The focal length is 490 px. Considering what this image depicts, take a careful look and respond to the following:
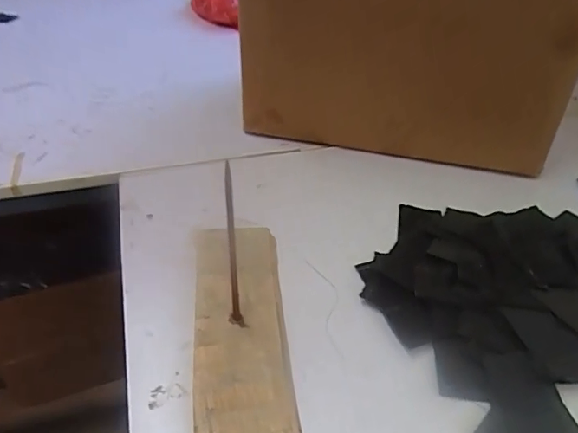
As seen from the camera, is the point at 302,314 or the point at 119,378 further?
the point at 119,378

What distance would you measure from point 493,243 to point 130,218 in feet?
1.44

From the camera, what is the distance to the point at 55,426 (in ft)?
3.78

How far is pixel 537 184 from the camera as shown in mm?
680

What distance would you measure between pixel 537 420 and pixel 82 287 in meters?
0.83

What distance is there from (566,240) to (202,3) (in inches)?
44.90

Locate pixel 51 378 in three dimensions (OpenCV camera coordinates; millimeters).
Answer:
(-519, 354, 1083)

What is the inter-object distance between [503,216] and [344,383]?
0.31 meters

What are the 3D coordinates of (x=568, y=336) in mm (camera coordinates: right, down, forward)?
(273, 117, 468)

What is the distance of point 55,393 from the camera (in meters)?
1.10

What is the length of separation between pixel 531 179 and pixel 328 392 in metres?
0.45

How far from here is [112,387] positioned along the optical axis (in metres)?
1.12

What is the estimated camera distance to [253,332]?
465 millimetres

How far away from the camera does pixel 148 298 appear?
1.726 feet

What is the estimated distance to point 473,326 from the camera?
1.557 feet

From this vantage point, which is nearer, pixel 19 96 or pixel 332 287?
pixel 332 287

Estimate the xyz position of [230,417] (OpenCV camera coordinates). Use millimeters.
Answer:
(-48, 165, 400)

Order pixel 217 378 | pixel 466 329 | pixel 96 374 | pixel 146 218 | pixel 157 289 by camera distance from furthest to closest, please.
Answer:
1. pixel 96 374
2. pixel 146 218
3. pixel 157 289
4. pixel 466 329
5. pixel 217 378

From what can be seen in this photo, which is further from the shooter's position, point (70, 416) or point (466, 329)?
point (70, 416)

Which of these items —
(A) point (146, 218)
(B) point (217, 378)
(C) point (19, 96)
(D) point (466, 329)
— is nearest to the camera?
(B) point (217, 378)

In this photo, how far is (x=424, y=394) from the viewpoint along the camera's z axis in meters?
0.43

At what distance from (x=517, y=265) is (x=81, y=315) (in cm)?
85.5

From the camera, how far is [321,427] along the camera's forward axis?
0.41 metres
